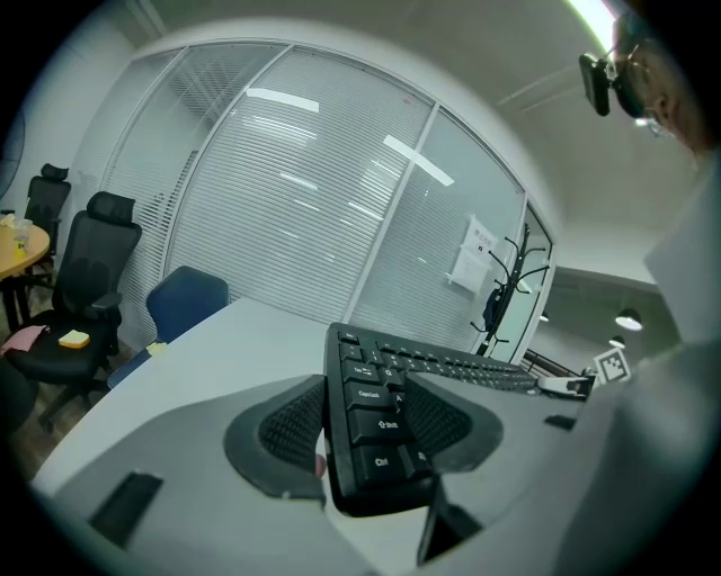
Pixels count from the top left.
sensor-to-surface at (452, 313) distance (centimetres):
106.8
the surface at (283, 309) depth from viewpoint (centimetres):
82.3
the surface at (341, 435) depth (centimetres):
7.9
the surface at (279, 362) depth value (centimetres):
44.3
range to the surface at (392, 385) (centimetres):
11.2
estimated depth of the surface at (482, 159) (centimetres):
90.0
